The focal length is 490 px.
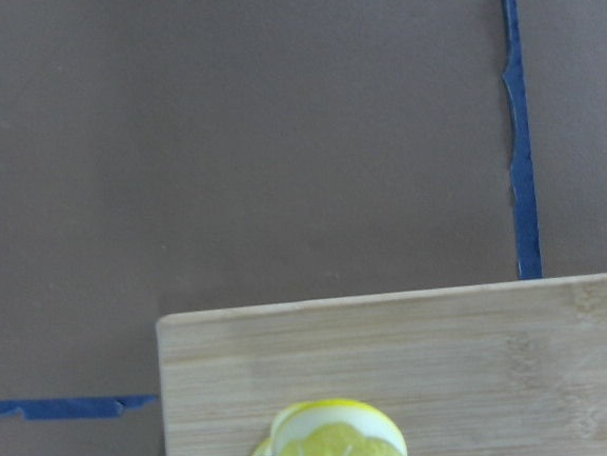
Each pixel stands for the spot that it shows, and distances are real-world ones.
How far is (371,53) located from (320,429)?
0.172m

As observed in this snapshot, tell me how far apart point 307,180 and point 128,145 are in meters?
0.092

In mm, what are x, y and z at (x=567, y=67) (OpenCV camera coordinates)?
(122, -74, 225)

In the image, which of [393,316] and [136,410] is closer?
[393,316]

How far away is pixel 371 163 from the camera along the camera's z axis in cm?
23.1

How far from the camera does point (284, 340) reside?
8.46 inches

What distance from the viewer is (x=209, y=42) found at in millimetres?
241

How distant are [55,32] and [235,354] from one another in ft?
0.617

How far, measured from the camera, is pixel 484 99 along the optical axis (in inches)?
8.96

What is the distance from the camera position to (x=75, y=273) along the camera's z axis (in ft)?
0.792

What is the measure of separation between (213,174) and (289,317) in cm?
7.9

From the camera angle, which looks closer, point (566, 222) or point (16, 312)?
point (566, 222)

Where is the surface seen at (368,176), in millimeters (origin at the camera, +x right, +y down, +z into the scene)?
(31, -24, 231)

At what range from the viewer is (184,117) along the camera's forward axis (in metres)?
0.240

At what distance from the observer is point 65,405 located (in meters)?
0.238

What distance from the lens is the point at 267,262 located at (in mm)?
233

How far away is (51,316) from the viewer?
0.241 metres

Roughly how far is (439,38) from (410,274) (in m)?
0.112

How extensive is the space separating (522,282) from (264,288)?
0.377 feet

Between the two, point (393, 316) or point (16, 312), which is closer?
point (393, 316)

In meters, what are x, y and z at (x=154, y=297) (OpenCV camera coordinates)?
(-0.073, 0.034, 0.237)
